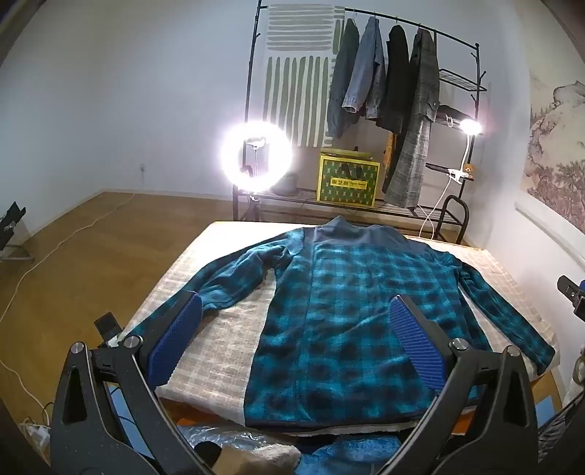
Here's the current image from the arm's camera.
[INFO] distance between the surface at (287, 39) and the surface at (287, 255): 110.0 cm.
[INFO] z offset the surface at (287, 39) from the surface at (303, 269): 27.8 cm.
[INFO] depth order the surface at (363, 93) vs the surface at (287, 255) - farther: The surface at (363, 93).
[INFO] farther from viewpoint the surface at (327, 155) vs the surface at (424, 247): The surface at (327, 155).
[INFO] the surface at (299, 195) camera depth: 139.3 cm.
[INFO] Euclidean the surface at (327, 155)–the surface at (424, 247): 75.5 cm.
